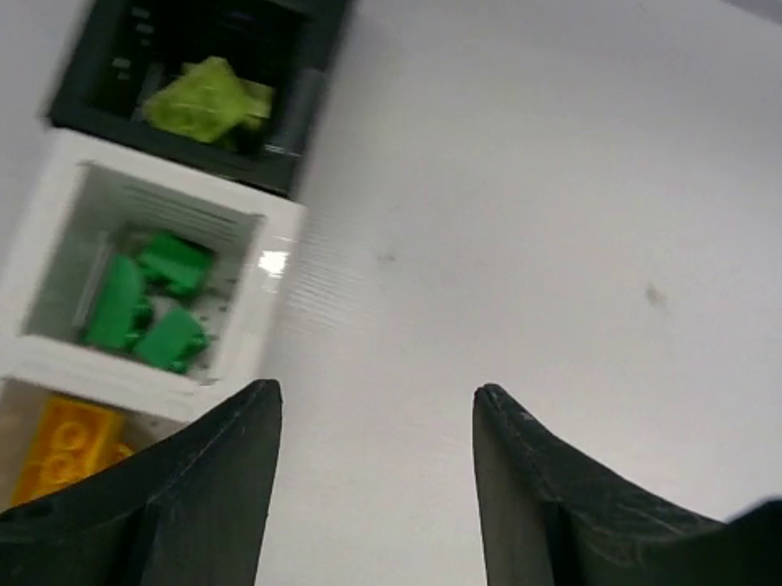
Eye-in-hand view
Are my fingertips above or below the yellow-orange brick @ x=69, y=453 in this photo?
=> In the photo, the fingertips are above the yellow-orange brick @ x=69, y=453.
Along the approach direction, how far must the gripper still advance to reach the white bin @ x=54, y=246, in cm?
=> Something like 10.3 centimetres.
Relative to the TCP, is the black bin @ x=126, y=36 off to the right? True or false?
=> false
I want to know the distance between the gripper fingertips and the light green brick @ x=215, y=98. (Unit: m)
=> It's 0.242 metres.
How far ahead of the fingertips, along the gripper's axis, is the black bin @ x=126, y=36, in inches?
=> 7.8 inches along the approach axis.
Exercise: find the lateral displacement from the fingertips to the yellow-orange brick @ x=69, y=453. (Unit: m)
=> Maybe 0.152 metres left.
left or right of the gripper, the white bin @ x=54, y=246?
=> I'm going with left.
